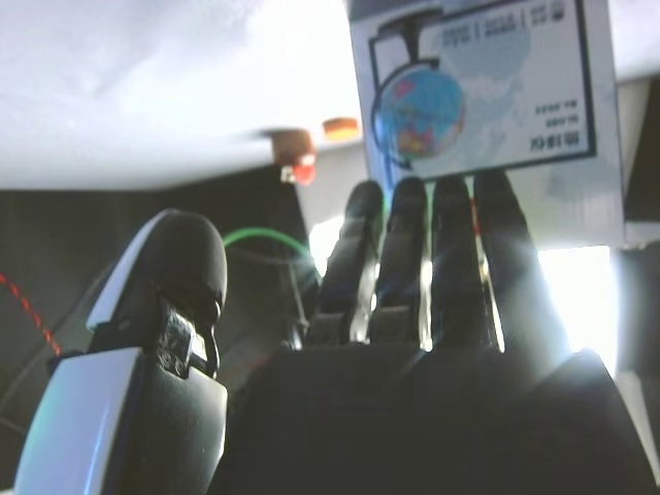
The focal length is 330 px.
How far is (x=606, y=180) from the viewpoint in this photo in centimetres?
17.1

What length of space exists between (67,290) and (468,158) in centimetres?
63.3

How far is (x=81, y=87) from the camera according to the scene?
19.2 centimetres

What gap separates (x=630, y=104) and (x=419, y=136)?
23.59 inches

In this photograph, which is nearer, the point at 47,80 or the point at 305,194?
the point at 47,80

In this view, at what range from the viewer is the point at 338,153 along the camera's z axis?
593 mm

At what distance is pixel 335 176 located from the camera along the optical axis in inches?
23.91

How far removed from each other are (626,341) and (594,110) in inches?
29.32

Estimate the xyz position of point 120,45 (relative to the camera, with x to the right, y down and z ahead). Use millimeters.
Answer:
(-119, -106, 160)

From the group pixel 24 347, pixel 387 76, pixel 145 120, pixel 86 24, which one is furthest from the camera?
pixel 24 347

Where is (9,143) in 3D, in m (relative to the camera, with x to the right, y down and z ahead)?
(-0.293, -0.092, 0.262)

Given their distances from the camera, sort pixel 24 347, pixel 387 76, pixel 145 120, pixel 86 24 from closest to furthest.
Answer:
pixel 86 24 → pixel 387 76 → pixel 145 120 → pixel 24 347

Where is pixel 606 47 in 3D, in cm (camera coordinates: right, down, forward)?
(13.4, -10.6, 16.1)

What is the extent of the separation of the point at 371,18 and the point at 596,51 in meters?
0.123

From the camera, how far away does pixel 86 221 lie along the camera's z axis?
54.1 cm

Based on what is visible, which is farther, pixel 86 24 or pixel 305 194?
pixel 305 194

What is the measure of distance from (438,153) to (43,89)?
23.9cm

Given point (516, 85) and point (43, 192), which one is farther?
point (43, 192)

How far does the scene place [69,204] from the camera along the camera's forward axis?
1.686ft

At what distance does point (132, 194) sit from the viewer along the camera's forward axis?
627 mm

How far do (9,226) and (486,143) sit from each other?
61.6 cm

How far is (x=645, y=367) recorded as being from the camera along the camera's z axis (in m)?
0.691

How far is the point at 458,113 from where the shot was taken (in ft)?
0.599
